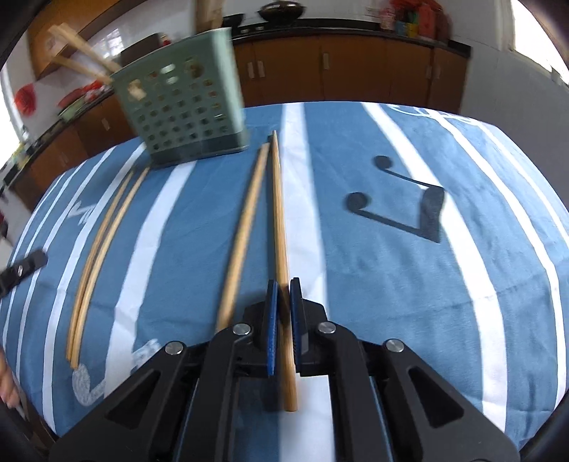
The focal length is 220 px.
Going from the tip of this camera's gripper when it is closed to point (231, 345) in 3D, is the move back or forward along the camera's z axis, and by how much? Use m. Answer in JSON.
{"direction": "back", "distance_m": 0.061}

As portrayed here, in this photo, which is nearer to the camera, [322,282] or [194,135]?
[322,282]

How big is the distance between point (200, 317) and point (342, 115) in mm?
293

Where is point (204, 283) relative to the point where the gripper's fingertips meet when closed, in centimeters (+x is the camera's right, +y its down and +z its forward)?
(-5.4, -0.2, 0.6)

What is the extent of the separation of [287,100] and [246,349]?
1371 millimetres

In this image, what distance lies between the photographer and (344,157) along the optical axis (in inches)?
8.03

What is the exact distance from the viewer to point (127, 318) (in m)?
0.121

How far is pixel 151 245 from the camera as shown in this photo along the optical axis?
16.1 cm

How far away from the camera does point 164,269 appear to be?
145mm

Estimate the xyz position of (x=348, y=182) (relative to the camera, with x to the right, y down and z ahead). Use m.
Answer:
(0.055, -0.042, 0.181)

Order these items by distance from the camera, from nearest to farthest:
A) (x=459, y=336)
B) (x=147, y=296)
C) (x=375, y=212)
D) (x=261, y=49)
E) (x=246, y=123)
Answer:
(x=459, y=336)
(x=147, y=296)
(x=375, y=212)
(x=246, y=123)
(x=261, y=49)

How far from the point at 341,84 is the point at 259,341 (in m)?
1.405

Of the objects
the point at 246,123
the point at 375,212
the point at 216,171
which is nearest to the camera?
the point at 375,212

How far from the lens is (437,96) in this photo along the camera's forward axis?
104.0 centimetres

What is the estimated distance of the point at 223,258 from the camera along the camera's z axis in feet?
0.479

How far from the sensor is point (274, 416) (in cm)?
8.3

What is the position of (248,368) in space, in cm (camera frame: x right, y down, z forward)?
(-1.2, 4.7, 6.4)

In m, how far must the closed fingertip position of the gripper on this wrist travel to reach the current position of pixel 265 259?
0.026

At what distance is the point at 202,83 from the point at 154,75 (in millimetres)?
52

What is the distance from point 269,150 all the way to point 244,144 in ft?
0.101

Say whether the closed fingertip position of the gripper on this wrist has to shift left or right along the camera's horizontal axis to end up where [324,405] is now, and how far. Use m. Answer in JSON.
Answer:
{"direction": "right", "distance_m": 0.019}

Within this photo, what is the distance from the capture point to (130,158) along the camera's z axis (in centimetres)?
28.1

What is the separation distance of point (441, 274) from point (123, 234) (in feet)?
0.890

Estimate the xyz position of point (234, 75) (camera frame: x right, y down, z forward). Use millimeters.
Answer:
(-53, -165, 187)

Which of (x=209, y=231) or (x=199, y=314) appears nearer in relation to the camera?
(x=199, y=314)

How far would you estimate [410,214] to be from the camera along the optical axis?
15.1 centimetres

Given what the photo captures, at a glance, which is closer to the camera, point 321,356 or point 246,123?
point 321,356
